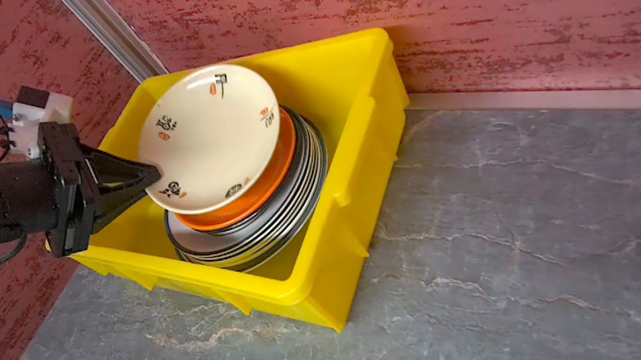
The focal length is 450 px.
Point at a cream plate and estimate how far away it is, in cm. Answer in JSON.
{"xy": [209, 133], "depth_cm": 45.2}
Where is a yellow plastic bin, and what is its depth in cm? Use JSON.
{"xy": [335, 77], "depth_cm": 44.8}
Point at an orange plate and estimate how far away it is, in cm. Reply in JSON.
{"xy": [241, 209], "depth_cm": 41.7}
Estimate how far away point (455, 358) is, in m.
0.32
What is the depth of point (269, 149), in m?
0.41
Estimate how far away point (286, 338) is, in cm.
40.2
